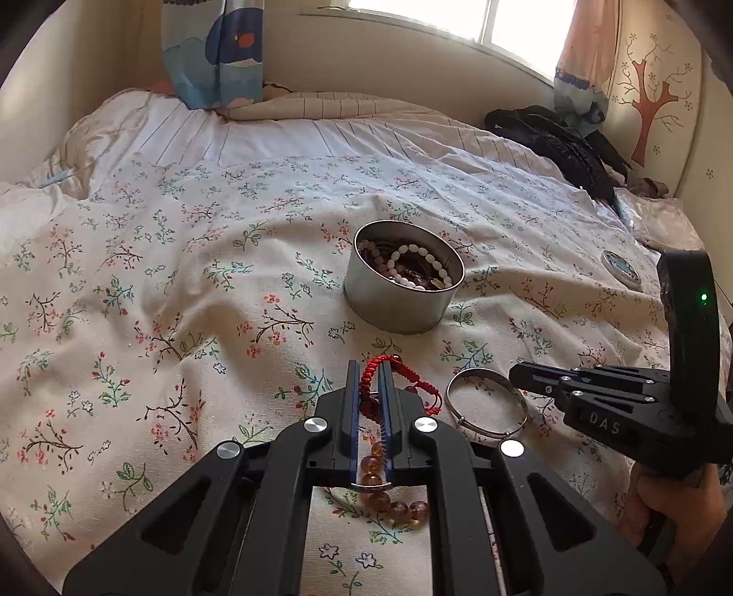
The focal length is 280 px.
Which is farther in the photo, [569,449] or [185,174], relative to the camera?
[185,174]

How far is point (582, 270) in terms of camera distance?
325 mm

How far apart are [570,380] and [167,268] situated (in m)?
0.360

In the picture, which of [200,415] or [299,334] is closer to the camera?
[200,415]

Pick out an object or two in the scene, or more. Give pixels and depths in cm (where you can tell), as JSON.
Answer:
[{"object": "red cord bracelet", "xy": [414, 379]}, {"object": "blue patterned cloth", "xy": [215, 51]}, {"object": "round metal tin", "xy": [393, 302], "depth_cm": 21.2}, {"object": "small round lid", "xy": [621, 271]}]

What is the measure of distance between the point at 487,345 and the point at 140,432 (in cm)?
26.6

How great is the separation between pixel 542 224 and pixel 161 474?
54.5 cm

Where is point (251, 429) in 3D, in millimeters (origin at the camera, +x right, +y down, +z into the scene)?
(-66, 77, 144)

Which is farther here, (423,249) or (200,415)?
(423,249)

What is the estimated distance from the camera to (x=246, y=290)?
201 millimetres

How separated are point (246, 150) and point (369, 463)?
61.0cm

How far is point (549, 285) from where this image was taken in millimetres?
268

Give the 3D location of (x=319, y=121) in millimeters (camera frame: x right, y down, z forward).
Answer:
(-127, -501, 679)

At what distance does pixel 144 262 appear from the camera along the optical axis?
0.227 meters

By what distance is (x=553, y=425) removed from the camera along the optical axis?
0.529 ft

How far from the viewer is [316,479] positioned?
6.6 centimetres

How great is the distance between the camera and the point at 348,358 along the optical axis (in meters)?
0.197

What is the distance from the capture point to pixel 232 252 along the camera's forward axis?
0.240 m
